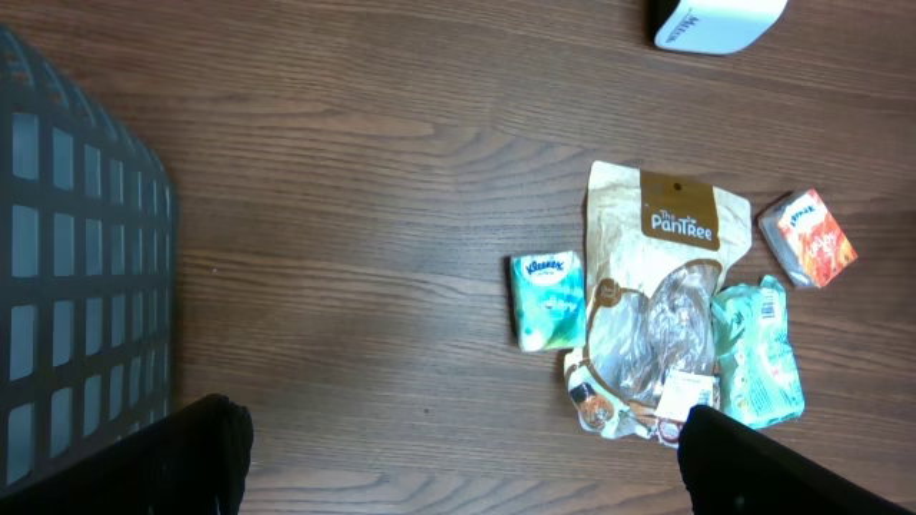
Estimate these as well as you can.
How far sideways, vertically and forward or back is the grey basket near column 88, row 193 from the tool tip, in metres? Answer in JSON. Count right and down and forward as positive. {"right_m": -0.164, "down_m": -0.009, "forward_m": 0.124}
